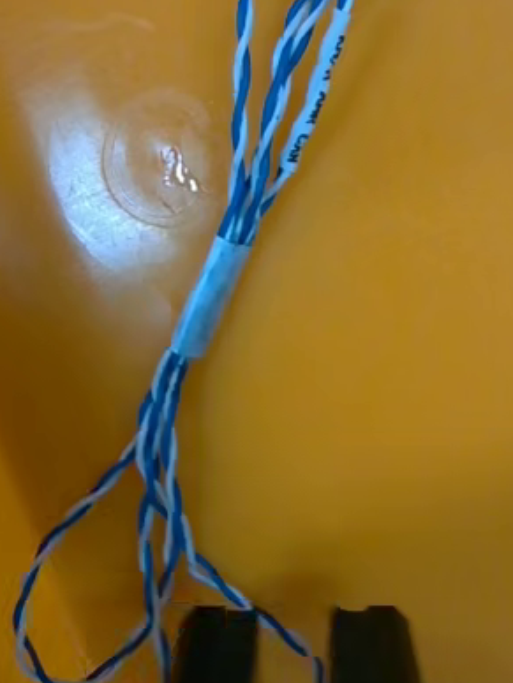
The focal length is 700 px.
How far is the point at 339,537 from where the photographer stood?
0.384ft

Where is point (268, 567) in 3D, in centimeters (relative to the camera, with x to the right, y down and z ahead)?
(0.2, 3.8, 12.1)

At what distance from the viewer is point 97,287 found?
0.115m

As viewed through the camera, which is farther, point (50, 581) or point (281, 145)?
point (50, 581)

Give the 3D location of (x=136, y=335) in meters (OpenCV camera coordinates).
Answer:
(-0.020, -0.001, 0.116)

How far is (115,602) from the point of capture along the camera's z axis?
0.129 m

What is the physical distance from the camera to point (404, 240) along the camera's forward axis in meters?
0.103

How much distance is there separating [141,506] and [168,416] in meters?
0.018

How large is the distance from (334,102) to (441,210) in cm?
2.3

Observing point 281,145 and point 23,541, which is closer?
point 281,145

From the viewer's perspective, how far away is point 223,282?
0.108m

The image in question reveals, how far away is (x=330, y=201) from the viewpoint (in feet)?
0.341

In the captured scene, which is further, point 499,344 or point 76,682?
point 76,682

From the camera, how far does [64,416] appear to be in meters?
0.122

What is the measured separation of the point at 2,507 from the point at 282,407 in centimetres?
5.3

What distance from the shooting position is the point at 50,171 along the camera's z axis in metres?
0.112

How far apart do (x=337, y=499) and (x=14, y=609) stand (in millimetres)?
58

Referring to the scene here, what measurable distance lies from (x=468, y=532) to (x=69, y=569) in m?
0.070

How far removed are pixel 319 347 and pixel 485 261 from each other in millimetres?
29

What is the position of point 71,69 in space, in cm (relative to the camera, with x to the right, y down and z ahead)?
(-2.9, -4.3, 10.8)

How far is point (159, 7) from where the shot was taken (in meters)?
0.102
